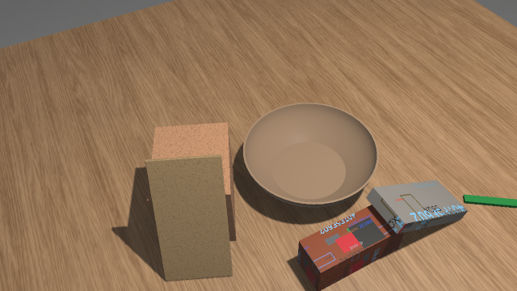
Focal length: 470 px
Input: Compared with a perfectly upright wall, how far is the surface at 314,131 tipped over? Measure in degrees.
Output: 49
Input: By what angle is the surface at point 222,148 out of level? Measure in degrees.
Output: 0
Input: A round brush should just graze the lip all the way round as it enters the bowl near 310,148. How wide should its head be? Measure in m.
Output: 0.16
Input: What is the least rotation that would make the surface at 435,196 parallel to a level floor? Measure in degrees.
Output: 27
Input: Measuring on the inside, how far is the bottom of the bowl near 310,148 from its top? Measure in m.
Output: 0.04
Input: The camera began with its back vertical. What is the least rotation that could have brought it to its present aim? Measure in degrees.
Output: 48
